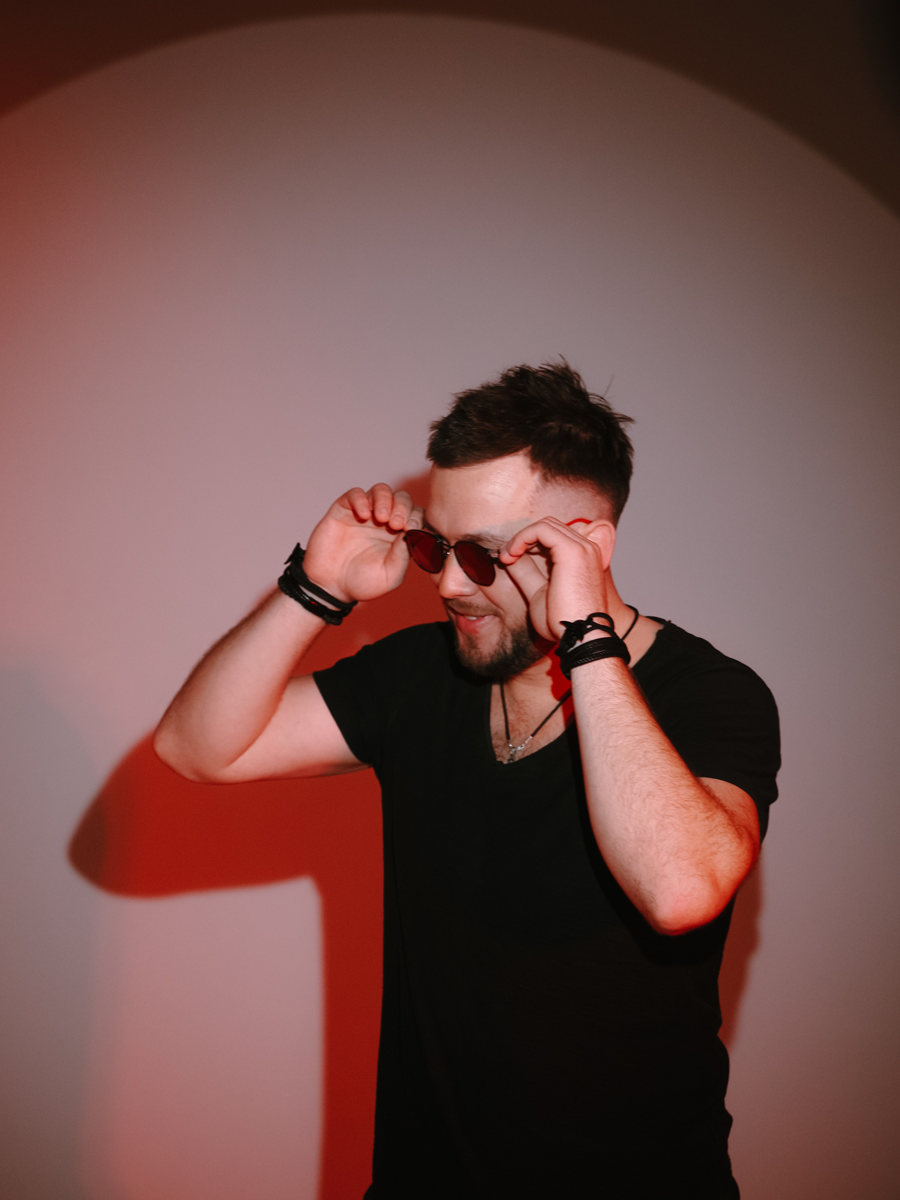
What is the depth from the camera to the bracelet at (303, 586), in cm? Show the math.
Edges: (286, 559), (345, 617)
Real span across the line of sight ≈ 7.5 cm
Span in the image = sqrt((345 - 286)^2 + (617 - 559)^2) = 83 px
Focal length ≈ 2770 px
Depth = focal length * real span / span in the image = 2770 * 7.5 / 83 = 250.3 cm
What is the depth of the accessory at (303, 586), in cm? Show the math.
Edges: (286, 560), (345, 617)
Real span across the line of sight ≈ 7.5 cm
Span in the image = sqrt((345 - 286)^2 + (617 - 560)^2) = 82 px
Depth = focal length * real span / span in the image = 2770 * 7.5 / 82 = 253.4 cm
